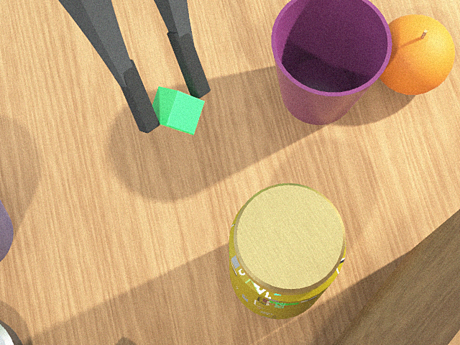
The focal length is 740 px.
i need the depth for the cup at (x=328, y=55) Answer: 24.1in, roughly.
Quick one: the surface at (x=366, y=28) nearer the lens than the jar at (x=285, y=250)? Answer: No.
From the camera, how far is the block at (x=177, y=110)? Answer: Looks like 15.2in.
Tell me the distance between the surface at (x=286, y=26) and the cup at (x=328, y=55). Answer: Approximately 2.8in.
